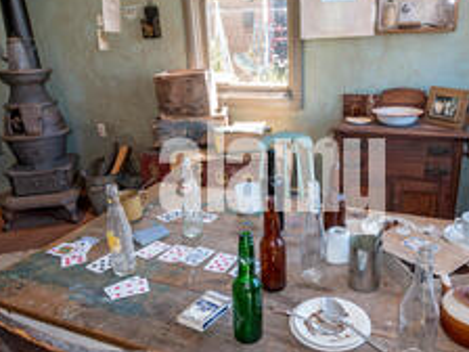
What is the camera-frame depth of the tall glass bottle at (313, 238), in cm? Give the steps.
Edges: (310, 181), (312, 284)
Real size across the line of sight ≈ 31.2 cm
Apparent size = √((312 − 310)² + (284 − 181)²) = 103 px
Focal length ≈ 420 px
Distance = focal length × real size ÷ apparent size = 420 × 31.2 ÷ 103 = 127.2 cm
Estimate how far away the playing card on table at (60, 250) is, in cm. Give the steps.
Edges: (47, 253), (76, 243)
Real size across the line of sight ≈ 10.1 cm
Apparent size = √((76 − 47)² + (253 − 243)²) = 31 px
Distance = focal length × real size ÷ apparent size = 420 × 10.1 ÷ 31 = 136.8 cm
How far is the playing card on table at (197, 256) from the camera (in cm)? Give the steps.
Edges: (186, 265), (207, 247)
Real size across the line of sight ≈ 8.6 cm
Apparent size = √((207 − 186)² + (265 − 247)²) = 28 px
Distance = focal length × real size ÷ apparent size = 420 × 8.6 ÷ 28 = 129.0 cm
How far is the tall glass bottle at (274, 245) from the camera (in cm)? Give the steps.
Edges: (270, 198), (270, 292)
Real size across the line of sight ≈ 25.4 cm
Apparent size = 292 − 198 = 94 px
Distance = focal length × real size ÷ apparent size = 420 × 25.4 ÷ 94 = 113.5 cm
